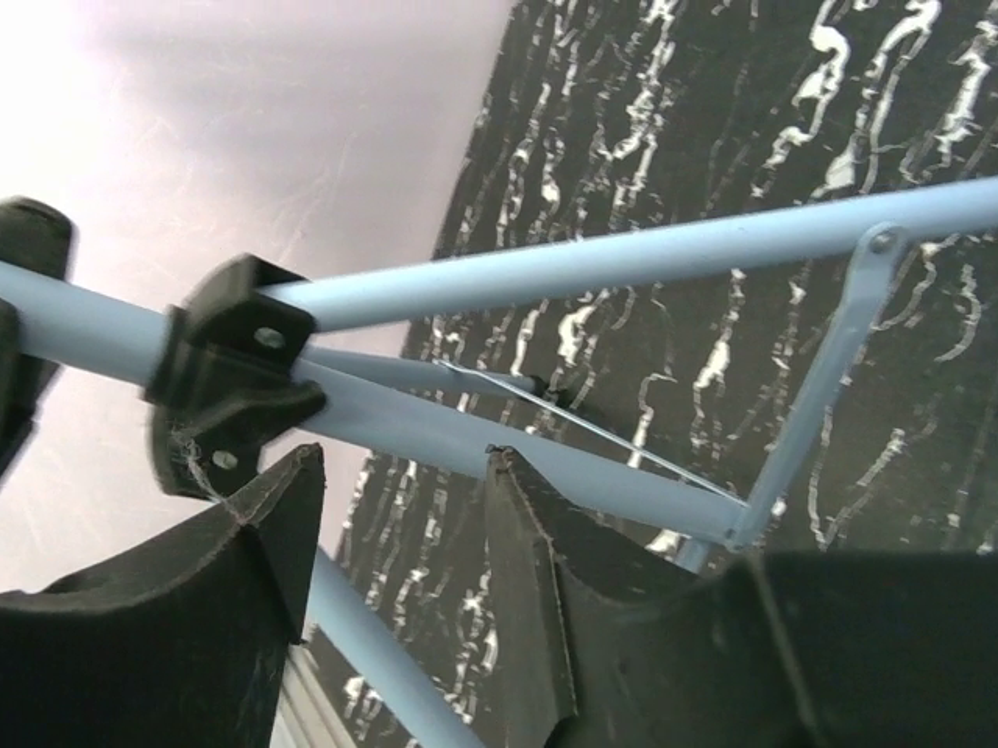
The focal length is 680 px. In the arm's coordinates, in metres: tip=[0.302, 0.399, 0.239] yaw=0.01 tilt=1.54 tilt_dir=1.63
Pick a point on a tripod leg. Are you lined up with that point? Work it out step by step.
Tripod leg: at (583, 468)
Spot straight below the gripper: (919, 614)
Gap right in the image ≈ -0.026 m
Gap up in the image ≈ 0.035 m
Image right, in the arm's axes = (cos(yaw), sin(yaw)) = (cos(0.01), sin(0.01)) = (1.000, 0.010)
Image up, in the arm's axes = (-sin(yaw), cos(yaw)) = (-0.010, 1.000)
Move = gap right * image right + gap up * image up = -0.026 * (1.000, 0.010) + 0.035 * (-0.010, 1.000) = (-0.026, 0.035) m
Goal = tip + move = (0.302, 0.399) + (-0.026, 0.035) = (0.276, 0.434) m
Length of the move = sqrt((-0.026)^2 + 0.035^2) = 0.044 m
Lined up (within 0.02 m)? 0.044 >= 0.02, so no
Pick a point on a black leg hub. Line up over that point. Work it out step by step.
Black leg hub: at (233, 374)
Spot straight below the gripper: (919, 614)
Gap right in the image ≈ -0.017 m
Gap up in the image ≈ 0.021 m
Image right, in the arm's axes = (cos(yaw), sin(yaw)) = (cos(0.01), sin(0.01)) = (1.000, 0.010)
Image up, in the arm's axes = (-sin(yaw), cos(yaw)) = (-0.010, 1.000)
Move = gap right * image right + gap up * image up = -0.017 * (1.000, 0.010) + 0.021 * (-0.010, 1.000) = (-0.017, 0.021) m
Goal = tip + move = (0.302, 0.399) + (-0.017, 0.021) = (0.285, 0.420) m
Length of the move = sqrt((-0.017)^2 + 0.021^2) = 0.027 m
Lined up before moving (within 0.02 m)? 0.027 >= 0.02, so no
